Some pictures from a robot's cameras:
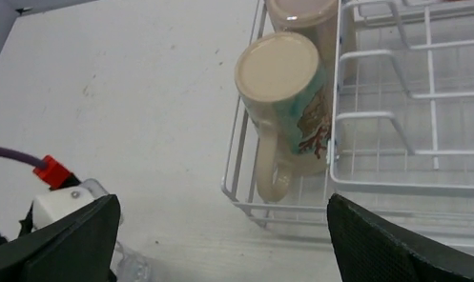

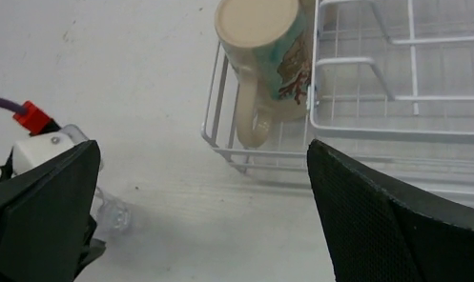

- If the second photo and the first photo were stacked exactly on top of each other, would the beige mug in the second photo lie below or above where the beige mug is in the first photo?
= above
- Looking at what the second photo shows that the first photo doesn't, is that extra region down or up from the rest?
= down
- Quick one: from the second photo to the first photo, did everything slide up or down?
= down
